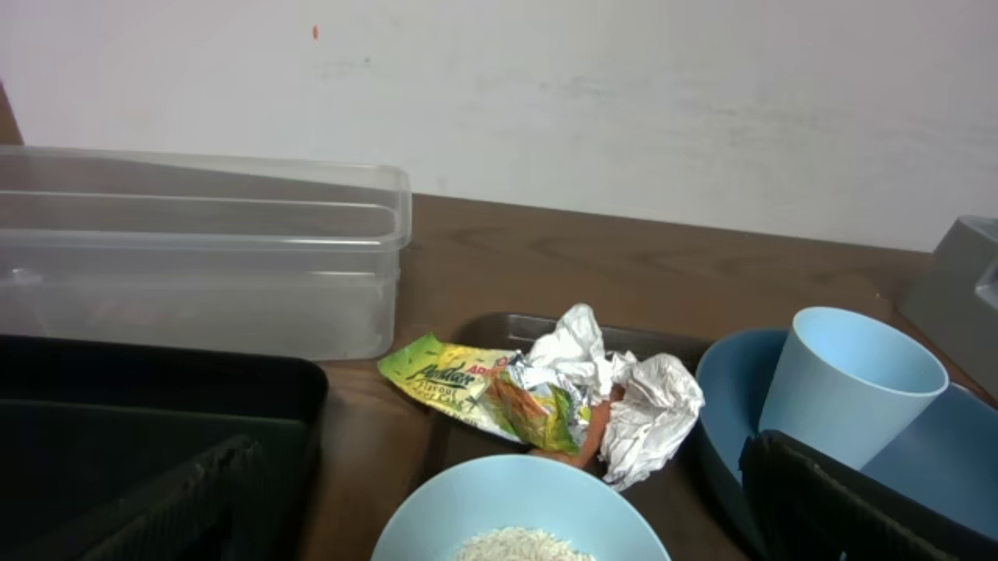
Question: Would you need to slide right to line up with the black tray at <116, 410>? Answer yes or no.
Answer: No.

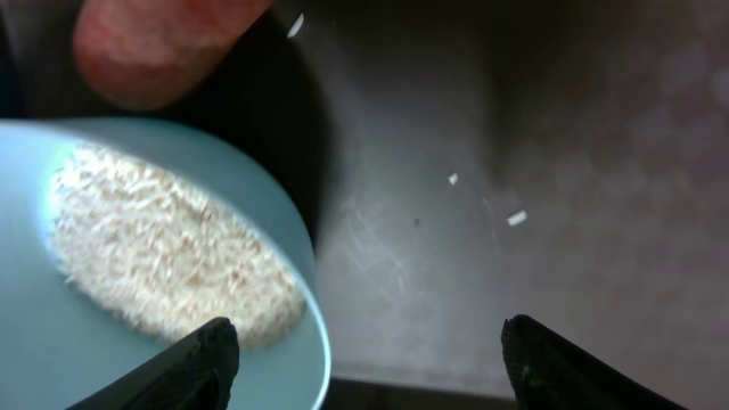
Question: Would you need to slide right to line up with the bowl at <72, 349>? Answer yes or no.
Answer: No.

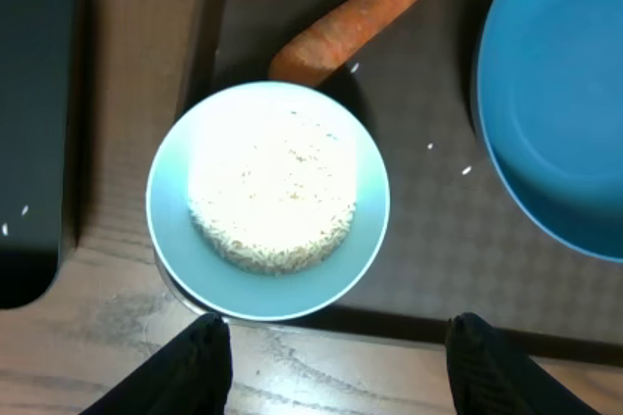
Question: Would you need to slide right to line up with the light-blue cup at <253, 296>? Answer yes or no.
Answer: No.

